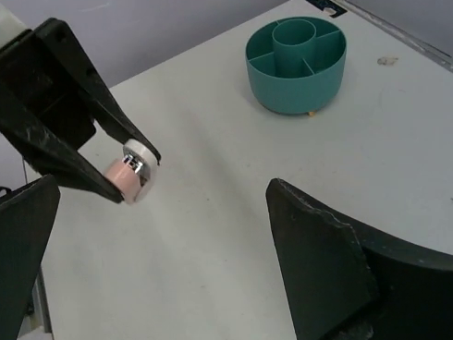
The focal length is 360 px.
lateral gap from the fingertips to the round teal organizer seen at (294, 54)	Right 17.4 centimetres.
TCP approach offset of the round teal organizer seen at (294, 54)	35.5 centimetres.
